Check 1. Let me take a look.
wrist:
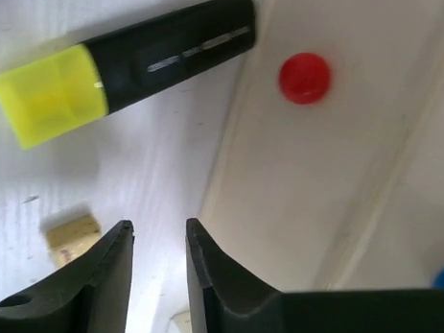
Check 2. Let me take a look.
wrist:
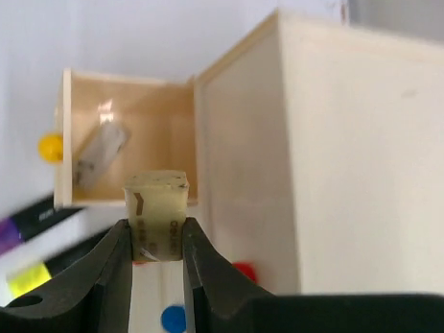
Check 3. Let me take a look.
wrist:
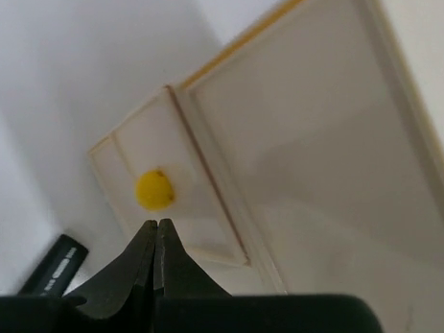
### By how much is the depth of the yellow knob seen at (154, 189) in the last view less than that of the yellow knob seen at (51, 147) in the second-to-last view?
57 mm

